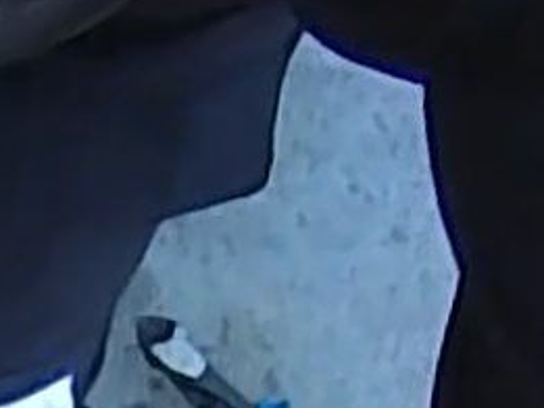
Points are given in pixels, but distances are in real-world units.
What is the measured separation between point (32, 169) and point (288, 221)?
314 millimetres

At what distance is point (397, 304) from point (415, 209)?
59 millimetres

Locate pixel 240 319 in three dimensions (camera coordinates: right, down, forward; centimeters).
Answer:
(-1.8, 6.6, 93.1)

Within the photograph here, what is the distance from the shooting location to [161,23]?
2.075 ft

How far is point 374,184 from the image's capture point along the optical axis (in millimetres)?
956

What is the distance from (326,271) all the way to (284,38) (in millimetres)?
268

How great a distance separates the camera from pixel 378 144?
37.93 inches

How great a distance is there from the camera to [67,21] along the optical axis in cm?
62.4

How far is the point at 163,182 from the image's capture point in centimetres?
67.8

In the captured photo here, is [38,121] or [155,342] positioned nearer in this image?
[38,121]

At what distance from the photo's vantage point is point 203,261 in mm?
936

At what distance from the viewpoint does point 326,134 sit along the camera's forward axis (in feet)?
3.170

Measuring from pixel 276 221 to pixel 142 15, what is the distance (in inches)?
13.34

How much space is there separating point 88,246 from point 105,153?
0.044 meters

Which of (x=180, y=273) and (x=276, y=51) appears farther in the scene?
(x=180, y=273)

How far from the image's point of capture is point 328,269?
0.945 m

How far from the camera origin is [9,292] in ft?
2.239

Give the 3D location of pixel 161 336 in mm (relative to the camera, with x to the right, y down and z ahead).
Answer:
(-61, 73, 897)

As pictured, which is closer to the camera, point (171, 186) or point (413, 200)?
point (171, 186)

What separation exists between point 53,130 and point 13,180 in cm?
2.7

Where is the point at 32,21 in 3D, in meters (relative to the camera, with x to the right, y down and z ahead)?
(-0.092, -0.070, 0.622)
